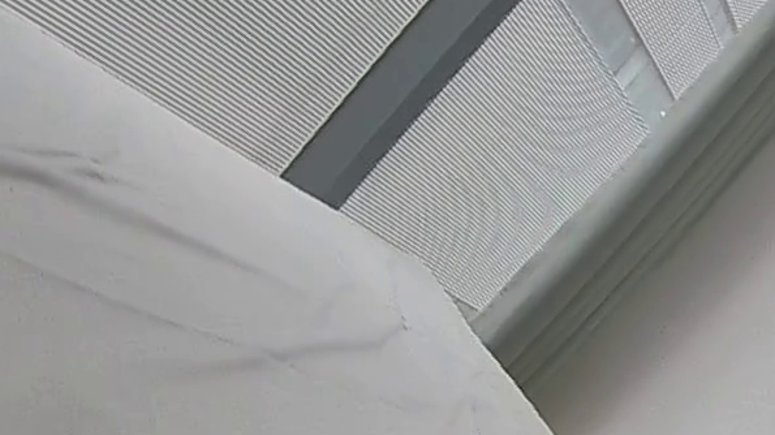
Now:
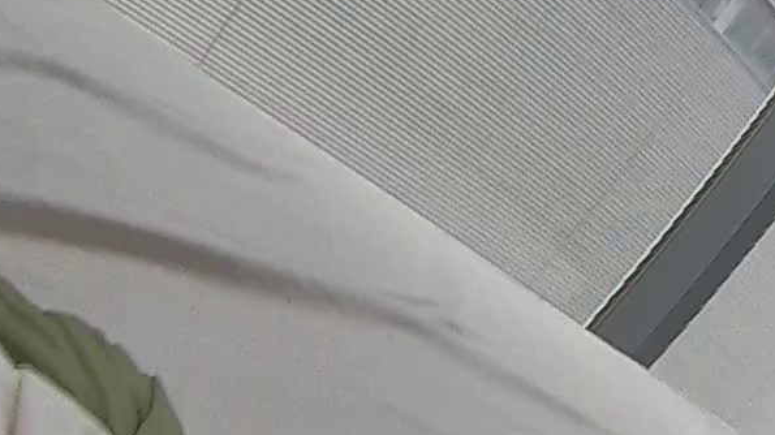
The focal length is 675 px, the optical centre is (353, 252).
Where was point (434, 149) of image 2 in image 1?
[123, 2]
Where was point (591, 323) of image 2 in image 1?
[287, 168]
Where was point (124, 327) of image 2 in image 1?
out of view
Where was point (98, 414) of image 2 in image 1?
out of view
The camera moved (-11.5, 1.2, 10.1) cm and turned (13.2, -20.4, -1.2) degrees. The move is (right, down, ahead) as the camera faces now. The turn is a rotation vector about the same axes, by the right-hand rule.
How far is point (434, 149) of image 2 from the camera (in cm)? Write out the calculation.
In image 1: (123, 2)
Lens distortion: too large to triangulate
Depth ≈ 119.3 cm
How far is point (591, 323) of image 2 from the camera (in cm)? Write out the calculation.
In image 1: (287, 168)
Lens distortion: too large to triangulate
Depth ≈ 140.1 cm
